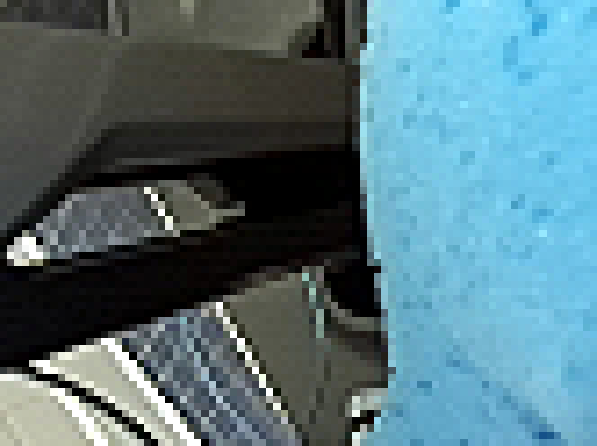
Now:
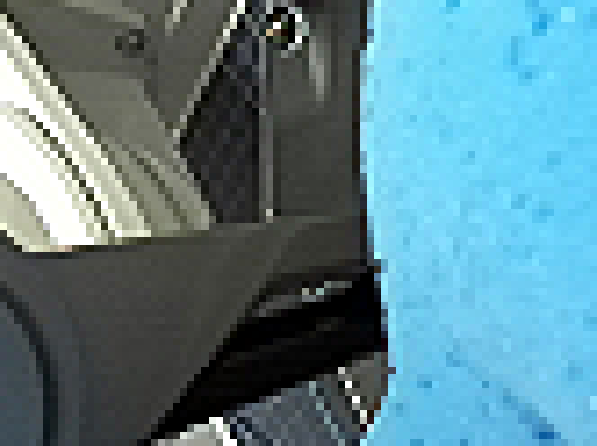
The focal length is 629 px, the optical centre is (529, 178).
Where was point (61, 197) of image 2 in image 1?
out of view
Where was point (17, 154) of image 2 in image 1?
out of view
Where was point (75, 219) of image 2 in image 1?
out of view
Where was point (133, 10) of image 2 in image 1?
out of view
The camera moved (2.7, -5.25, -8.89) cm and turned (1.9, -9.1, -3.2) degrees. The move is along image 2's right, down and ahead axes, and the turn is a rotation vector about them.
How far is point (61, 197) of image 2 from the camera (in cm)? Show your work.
In image 1: out of view, so can't triangulate
Depth ≈ 70.8 cm
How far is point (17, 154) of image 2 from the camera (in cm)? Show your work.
In image 1: out of view, so can't triangulate
Depth ≈ 73.5 cm
